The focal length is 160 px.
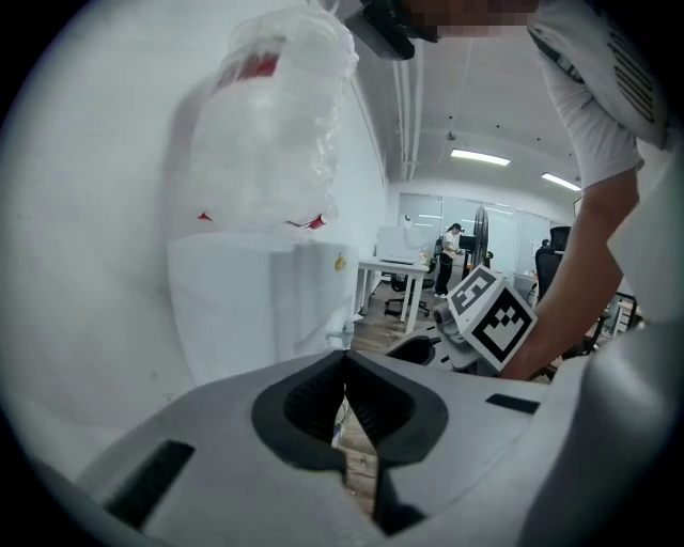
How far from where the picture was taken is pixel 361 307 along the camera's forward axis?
2.128 meters

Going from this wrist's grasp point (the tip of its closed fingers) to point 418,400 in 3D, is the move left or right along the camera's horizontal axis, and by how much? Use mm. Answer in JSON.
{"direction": "right", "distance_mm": 20}

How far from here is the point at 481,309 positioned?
0.105 meters

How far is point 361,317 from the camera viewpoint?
6.436ft

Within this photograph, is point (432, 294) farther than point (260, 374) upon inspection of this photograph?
Yes

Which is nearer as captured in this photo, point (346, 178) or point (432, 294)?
point (346, 178)

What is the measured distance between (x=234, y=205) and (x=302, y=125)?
167 mm

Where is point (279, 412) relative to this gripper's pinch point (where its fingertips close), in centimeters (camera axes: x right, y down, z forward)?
(-3.0, -0.4, -6.6)

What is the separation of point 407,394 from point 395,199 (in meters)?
3.807

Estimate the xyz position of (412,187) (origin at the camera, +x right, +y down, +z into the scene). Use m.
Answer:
(1.509, -1.898, 3.134)

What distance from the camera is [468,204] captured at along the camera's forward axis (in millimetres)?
2807

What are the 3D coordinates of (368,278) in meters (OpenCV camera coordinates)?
(0.330, 0.058, 2.101)

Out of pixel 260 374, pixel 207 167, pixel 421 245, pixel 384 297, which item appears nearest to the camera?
pixel 260 374

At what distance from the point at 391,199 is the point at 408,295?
7.921ft

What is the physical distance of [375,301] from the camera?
2.492 meters

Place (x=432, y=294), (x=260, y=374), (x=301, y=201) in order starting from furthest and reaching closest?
(x=432, y=294), (x=301, y=201), (x=260, y=374)

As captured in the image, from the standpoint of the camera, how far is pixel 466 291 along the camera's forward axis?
14.6 cm

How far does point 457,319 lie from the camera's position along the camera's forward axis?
0.127 m

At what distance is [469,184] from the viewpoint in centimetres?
272.2

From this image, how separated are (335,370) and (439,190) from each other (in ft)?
13.185

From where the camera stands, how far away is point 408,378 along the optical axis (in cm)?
6.4

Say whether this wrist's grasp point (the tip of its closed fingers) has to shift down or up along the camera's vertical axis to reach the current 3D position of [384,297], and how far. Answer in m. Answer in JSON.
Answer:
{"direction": "down", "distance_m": 0.347}

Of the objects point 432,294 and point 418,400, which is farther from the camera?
point 432,294

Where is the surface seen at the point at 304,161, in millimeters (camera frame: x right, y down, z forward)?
(-64, -186, 232)

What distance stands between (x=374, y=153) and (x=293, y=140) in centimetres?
206.5

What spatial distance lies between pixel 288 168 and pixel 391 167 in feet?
11.880

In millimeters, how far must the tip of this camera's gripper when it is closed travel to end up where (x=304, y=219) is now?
245
